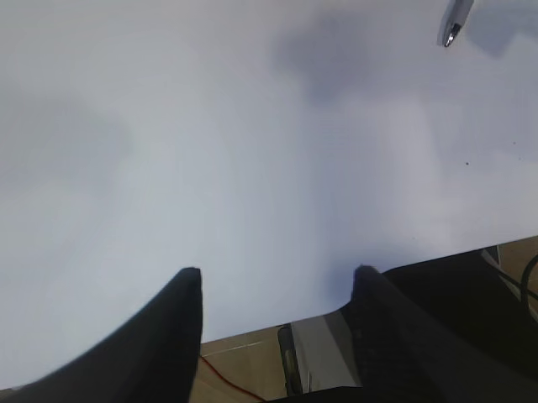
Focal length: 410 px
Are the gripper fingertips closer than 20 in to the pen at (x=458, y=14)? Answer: Yes
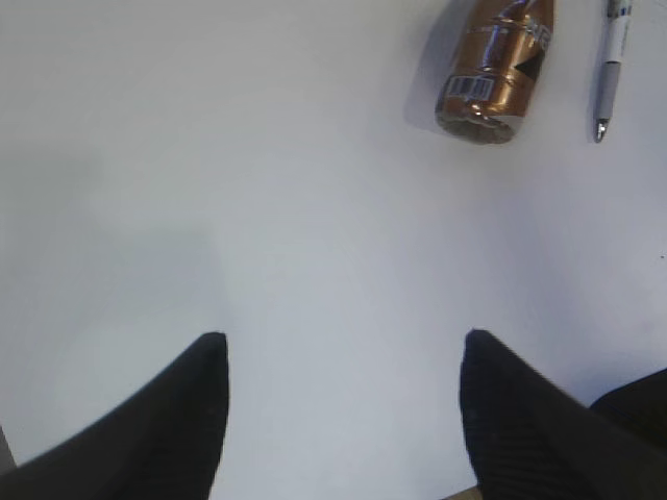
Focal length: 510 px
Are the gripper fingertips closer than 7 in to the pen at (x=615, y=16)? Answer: No
